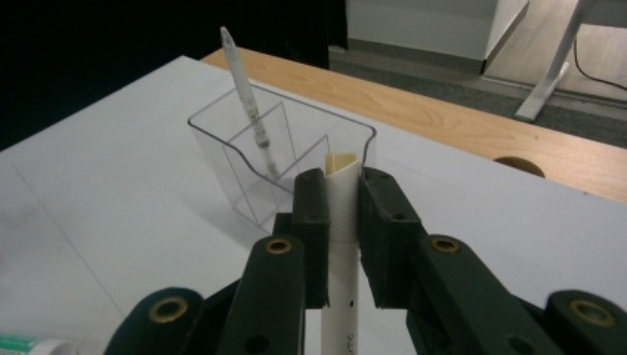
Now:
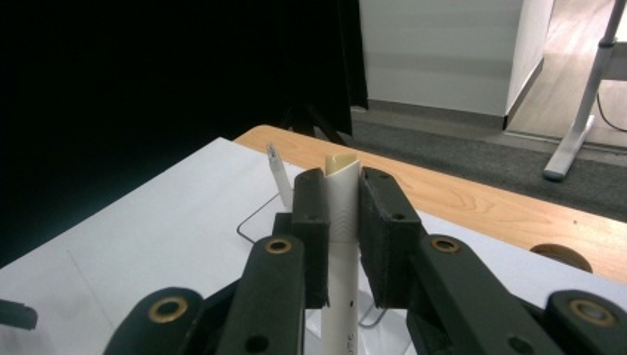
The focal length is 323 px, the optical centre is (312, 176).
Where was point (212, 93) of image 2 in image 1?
[177, 18]
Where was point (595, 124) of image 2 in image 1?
[568, 72]
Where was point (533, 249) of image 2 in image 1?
[493, 160]
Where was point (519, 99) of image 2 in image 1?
[500, 44]
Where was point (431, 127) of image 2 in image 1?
[409, 70]
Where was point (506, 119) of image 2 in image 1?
[485, 63]
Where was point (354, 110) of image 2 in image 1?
[332, 49]
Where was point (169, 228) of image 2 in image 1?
[125, 143]
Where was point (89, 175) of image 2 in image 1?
[40, 100]
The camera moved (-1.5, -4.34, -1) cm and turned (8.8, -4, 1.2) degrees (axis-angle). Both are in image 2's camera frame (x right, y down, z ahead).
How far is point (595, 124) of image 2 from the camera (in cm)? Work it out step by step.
Match in image 1: (568, 72)
Lens distortion: small
Corrected for the turn = (568, 72) rotated by (-8.8, 4, -1.2) degrees = (594, 115)
Shift in y = 115 - 124 = -9 px, too small to triangulate
Estimated depth ≈ 143.7 cm
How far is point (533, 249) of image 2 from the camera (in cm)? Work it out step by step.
Match in image 1: (493, 160)
Lens distortion: small
Corrected for the turn = (493, 160) rotated by (-8.8, 4, -1.2) degrees = (525, 206)
Shift in y = 206 - 249 = -43 px
Pixels from centre = 206 - 176 = 30 px
Depth = (focal length × move down - pixels from centre × move ahead) / shift = (323 × (-4.34) - 30 × (-1)) / (-43) = (-1401.82 - (-30)) / (-43) = -1371.82 / (-43) = 31.9 cm
